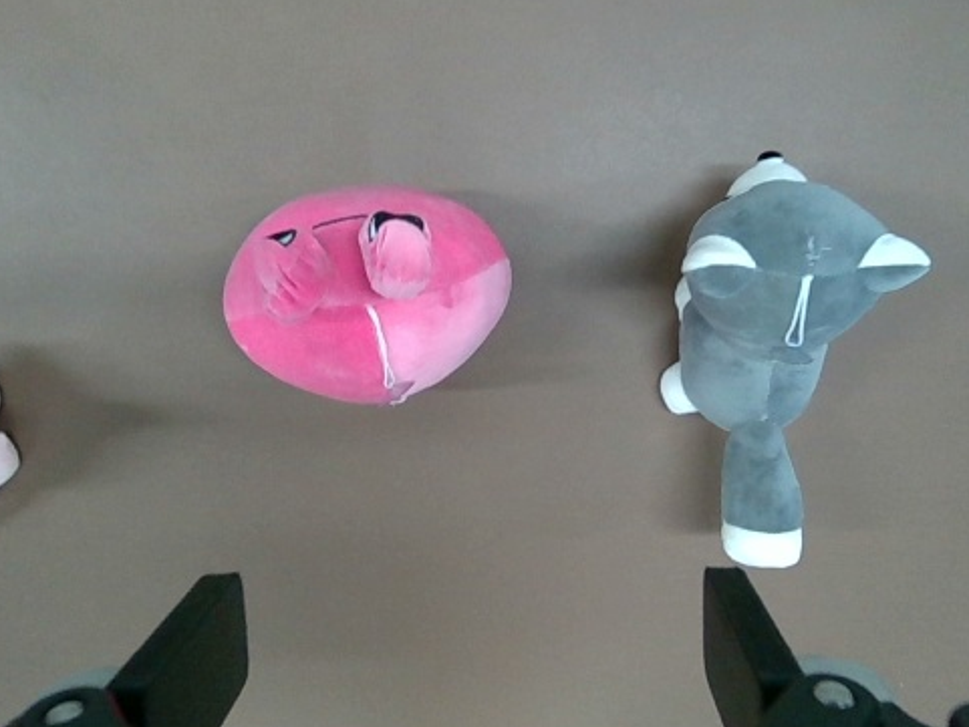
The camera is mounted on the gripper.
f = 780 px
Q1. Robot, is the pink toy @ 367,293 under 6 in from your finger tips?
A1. no

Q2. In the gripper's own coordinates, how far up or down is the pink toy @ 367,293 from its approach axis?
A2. 1.2 in up

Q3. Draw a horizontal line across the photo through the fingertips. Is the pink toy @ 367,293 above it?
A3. yes

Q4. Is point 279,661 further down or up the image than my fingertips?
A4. down

